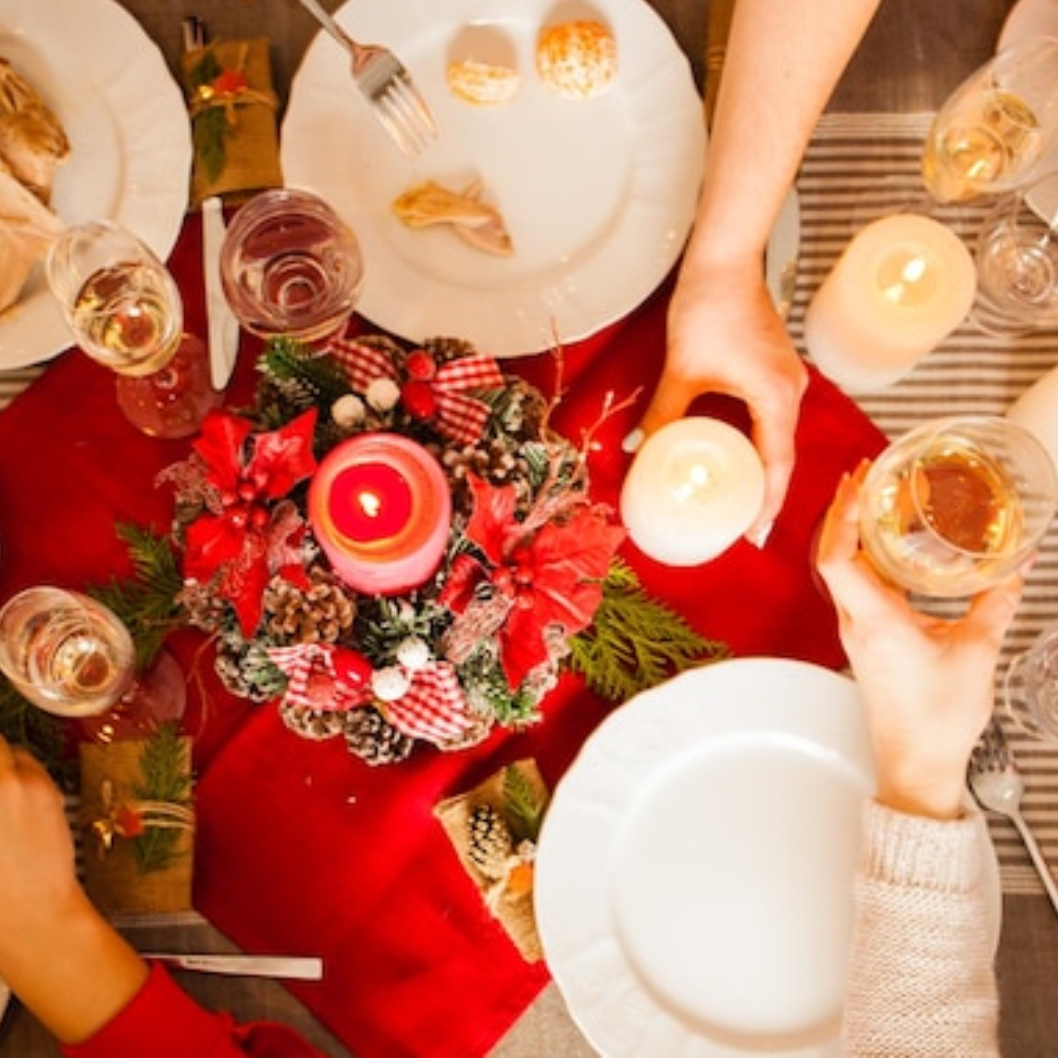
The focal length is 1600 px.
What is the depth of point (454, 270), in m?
0.86
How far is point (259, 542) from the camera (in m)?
0.68
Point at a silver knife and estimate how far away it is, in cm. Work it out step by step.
Location: (215, 298)
Opposite edges: (209, 198), (223, 387)
Size in pixels = √((223 - 209)² + (387 - 198)²) = 190 px
Real size ≈ 9.9 cm
Depth = focal length · real size / size in pixels = 1600 · 9.9 / 190 = 83.4 cm
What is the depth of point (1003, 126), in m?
0.87
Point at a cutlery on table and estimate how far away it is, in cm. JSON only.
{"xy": [220, 964], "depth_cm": 80.6}
